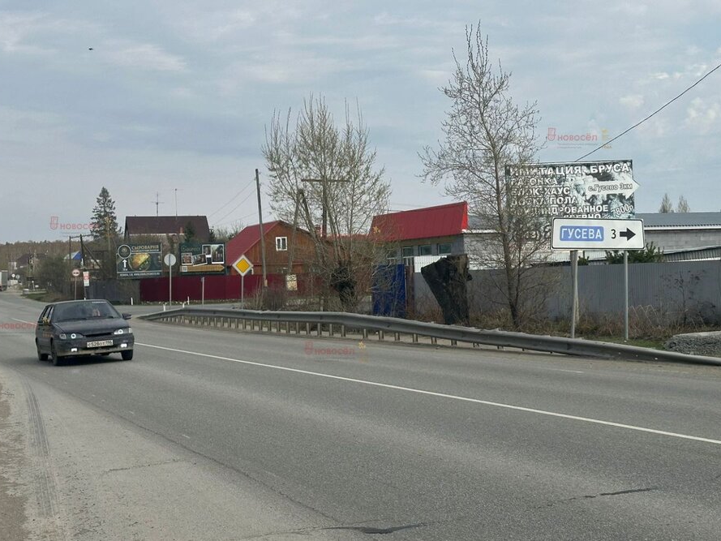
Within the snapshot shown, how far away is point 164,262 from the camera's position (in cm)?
7078

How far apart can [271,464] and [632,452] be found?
3.41 meters

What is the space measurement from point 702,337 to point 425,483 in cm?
1134

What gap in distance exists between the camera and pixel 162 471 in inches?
301

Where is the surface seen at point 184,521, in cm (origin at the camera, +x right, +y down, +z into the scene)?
(-131, 187, 595)

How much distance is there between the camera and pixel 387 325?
22364mm

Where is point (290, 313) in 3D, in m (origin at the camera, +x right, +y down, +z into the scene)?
(-2.36, 1.45, 27.08)

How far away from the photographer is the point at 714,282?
64.7ft

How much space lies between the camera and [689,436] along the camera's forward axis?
813cm

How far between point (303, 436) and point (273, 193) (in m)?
23.4

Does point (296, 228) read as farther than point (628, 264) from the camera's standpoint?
Yes

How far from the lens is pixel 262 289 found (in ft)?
114

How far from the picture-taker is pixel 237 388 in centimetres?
1322

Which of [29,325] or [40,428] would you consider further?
[29,325]

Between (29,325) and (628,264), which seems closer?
(628,264)

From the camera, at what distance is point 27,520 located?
243 inches

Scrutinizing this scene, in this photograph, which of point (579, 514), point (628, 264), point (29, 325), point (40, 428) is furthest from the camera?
point (29, 325)

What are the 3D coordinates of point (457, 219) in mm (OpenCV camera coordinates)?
(5442, -2859, 44844)

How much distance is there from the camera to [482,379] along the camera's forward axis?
525 inches

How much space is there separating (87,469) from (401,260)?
23.8 metres

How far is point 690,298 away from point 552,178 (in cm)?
560

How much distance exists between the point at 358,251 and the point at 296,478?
2219 cm

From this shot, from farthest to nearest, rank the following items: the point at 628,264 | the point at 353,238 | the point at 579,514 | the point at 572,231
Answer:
the point at 353,238 → the point at 628,264 → the point at 572,231 → the point at 579,514
